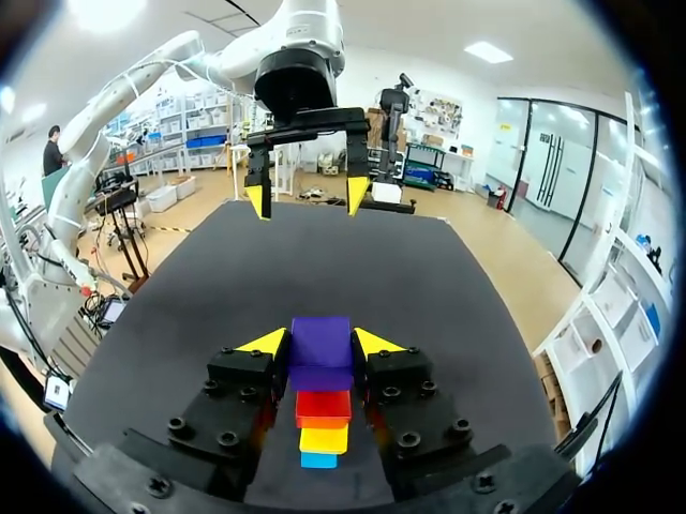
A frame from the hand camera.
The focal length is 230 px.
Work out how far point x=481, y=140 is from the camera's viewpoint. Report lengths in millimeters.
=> 3544 mm
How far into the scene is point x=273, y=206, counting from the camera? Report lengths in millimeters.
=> 614 mm
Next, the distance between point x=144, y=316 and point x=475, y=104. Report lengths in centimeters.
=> 531.6 cm
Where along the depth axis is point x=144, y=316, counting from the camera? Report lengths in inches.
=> 10.1 in
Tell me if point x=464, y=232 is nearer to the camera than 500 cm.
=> Yes
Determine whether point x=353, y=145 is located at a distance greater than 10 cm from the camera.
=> Yes
